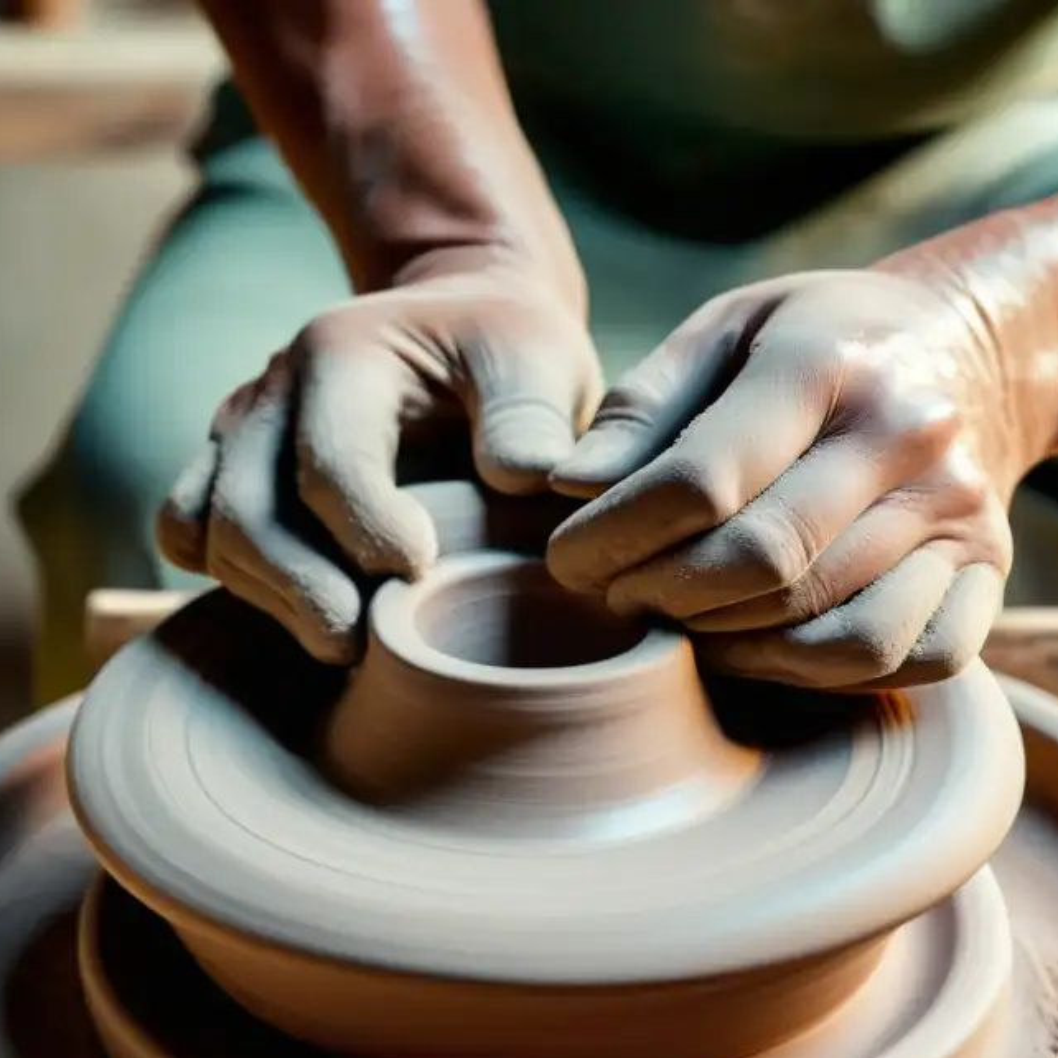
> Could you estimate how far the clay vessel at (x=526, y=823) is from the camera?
From the lens, the clay vessel at (x=526, y=823) is about 29.2 inches away.
